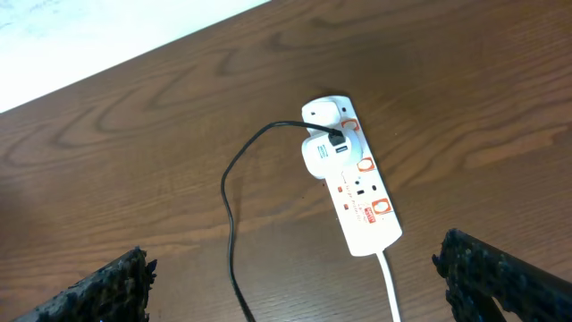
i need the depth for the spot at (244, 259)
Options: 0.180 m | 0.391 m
0.391 m
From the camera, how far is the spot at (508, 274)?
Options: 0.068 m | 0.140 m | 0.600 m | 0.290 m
0.068 m
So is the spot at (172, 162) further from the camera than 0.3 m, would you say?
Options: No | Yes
Yes
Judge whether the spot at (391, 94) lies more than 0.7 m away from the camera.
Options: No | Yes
No
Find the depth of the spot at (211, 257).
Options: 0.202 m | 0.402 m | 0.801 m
0.402 m
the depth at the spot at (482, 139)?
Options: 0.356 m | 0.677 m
0.356 m
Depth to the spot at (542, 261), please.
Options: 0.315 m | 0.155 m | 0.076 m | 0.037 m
0.315 m
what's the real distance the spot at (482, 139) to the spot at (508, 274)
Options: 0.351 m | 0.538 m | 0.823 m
0.351 m
